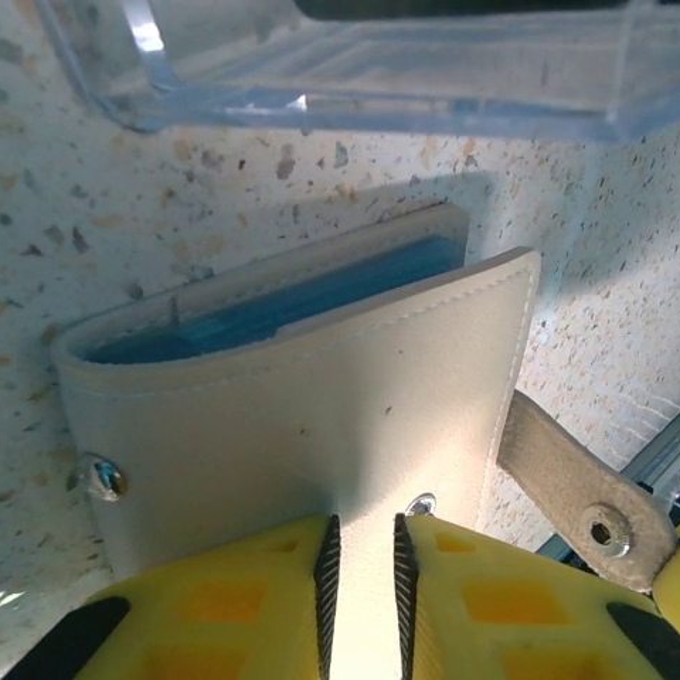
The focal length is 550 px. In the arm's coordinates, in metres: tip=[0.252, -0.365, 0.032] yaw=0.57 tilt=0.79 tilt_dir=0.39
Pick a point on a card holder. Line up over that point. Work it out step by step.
Card holder: pixel (303, 398)
Going straight down, the gripper lands at: (348, 526)
Error right in the picture ≈ -0.006 m
Error up in the picture ≈ 0.032 m
Picture right, in the arm's axes = (cos(yaw), sin(yaw)) = (cos(0.57), sin(0.57)) = (0.842, 0.540)
Picture up, in the arm's axes = (-sin(yaw), cos(yaw)) = (-0.540, 0.842)
Move = error right · picture right + error up · picture up = -0.006 · (0.842, 0.540) + 0.032 · (-0.540, 0.842) = (-0.022, 0.024) m
Goal = tip + move = (0.252, -0.365) + (-0.022, 0.024) = (0.230, -0.341) m
Length of the move = √((-0.022)² + 0.024²) = 0.033 m
Lined up before moving (within 0.02 m)? 0.033 ≥ 0.02, so no
